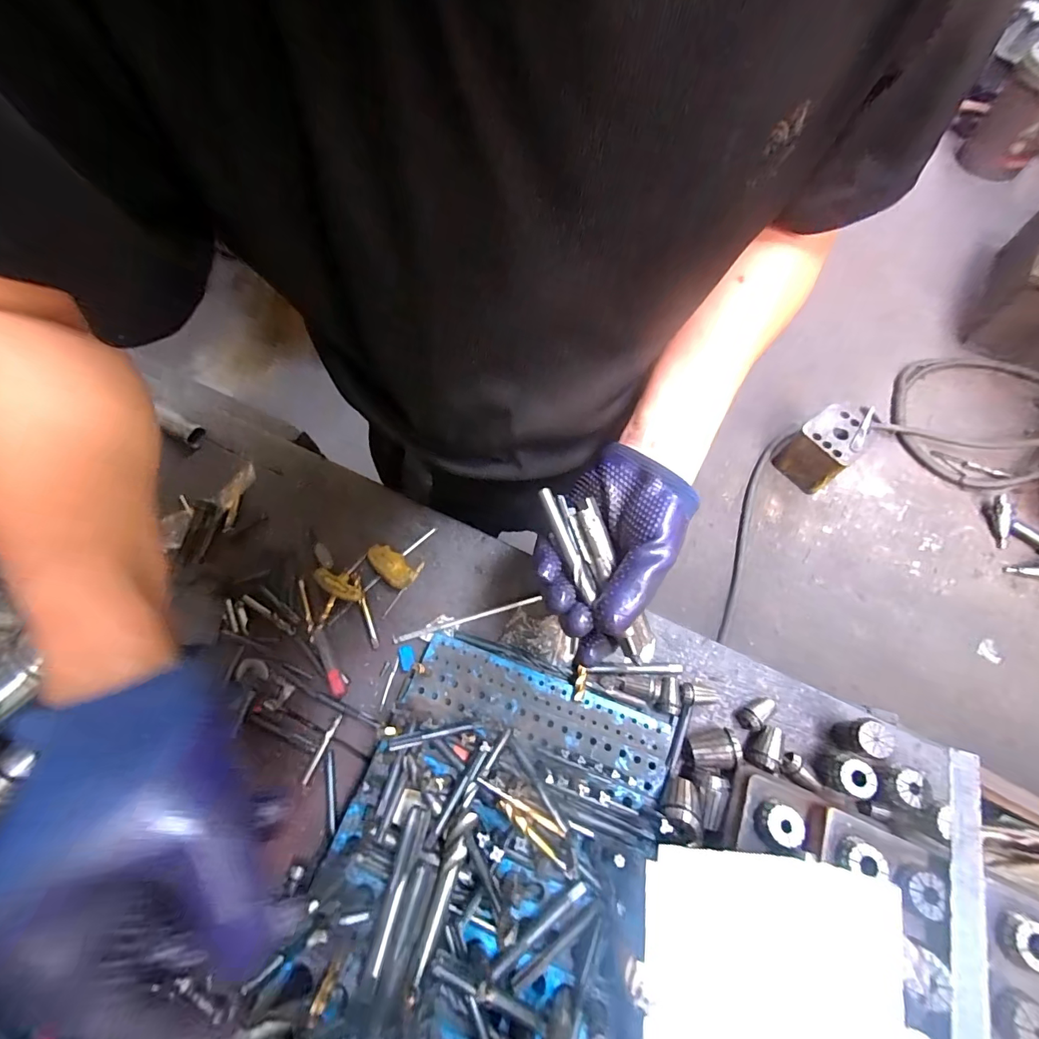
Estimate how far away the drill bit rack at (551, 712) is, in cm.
41.2
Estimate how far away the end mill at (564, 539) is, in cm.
31.6
